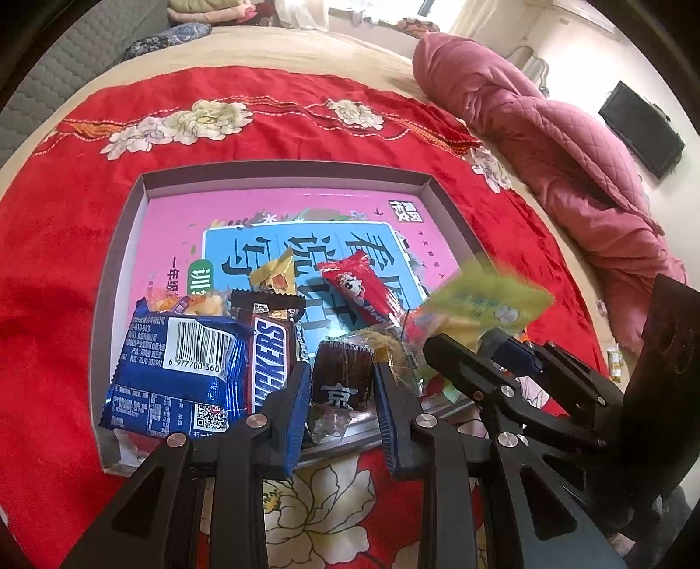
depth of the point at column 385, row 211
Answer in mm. 257 millimetres
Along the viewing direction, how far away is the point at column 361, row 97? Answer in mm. 394 millimetres
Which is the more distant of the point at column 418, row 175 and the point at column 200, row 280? the point at column 418, row 175
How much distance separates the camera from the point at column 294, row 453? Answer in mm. 75 millimetres
